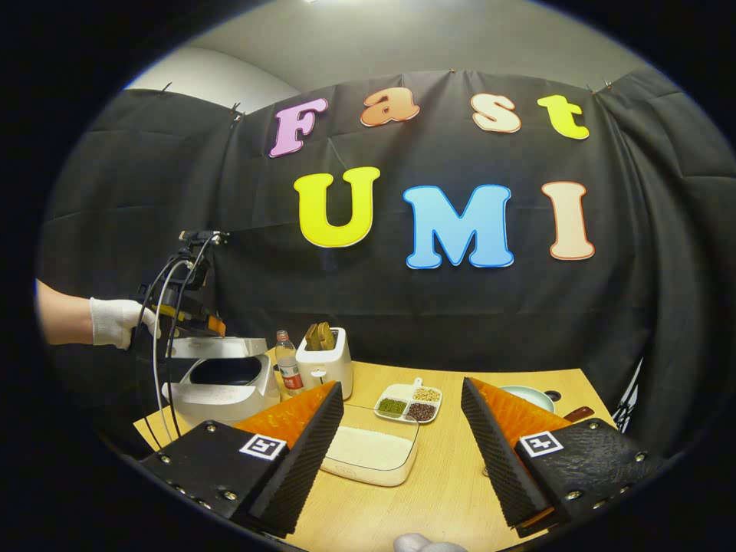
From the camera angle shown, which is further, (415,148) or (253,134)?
(253,134)

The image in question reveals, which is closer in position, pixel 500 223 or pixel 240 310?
pixel 500 223

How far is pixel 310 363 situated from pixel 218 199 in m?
0.999

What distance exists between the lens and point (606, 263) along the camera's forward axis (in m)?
0.533

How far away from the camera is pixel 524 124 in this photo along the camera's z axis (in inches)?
23.75

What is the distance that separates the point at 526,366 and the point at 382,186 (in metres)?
0.862

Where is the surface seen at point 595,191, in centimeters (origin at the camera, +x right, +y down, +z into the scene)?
(77.7, -35.3, 53.2)

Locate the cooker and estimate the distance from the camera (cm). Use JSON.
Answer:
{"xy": [224, 391], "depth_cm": 37.6}

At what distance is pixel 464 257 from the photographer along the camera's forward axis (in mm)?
720

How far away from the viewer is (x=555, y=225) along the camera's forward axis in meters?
0.607

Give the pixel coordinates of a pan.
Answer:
[530, 397]

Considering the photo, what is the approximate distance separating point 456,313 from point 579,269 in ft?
1.515

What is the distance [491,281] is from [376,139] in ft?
2.270

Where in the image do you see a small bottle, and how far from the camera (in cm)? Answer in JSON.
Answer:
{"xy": [286, 366], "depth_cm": 58.7}

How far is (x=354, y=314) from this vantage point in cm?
85.0

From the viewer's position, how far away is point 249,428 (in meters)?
0.079

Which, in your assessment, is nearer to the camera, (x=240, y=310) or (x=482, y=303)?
(x=482, y=303)

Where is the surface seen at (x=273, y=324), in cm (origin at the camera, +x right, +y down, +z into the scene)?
(-40.3, 22.7, 96.8)

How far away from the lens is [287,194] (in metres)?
0.885

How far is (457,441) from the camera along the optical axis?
37.9 centimetres

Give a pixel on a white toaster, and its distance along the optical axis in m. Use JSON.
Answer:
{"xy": [324, 360], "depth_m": 0.551}
